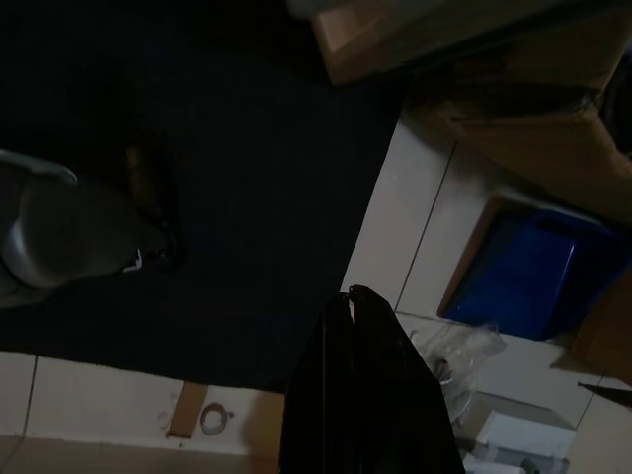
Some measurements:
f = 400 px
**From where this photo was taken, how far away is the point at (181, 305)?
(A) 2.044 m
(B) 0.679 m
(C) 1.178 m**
(B) 0.679 m

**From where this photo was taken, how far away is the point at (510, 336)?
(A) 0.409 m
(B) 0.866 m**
(B) 0.866 m

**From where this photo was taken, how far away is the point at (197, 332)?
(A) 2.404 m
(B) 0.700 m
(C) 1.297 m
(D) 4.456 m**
(B) 0.700 m

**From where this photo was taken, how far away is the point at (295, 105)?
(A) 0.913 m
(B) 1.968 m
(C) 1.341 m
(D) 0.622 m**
(D) 0.622 m

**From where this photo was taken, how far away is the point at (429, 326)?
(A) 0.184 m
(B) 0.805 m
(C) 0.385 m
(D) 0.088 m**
(B) 0.805 m

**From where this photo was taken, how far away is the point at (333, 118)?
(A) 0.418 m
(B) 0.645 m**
(B) 0.645 m

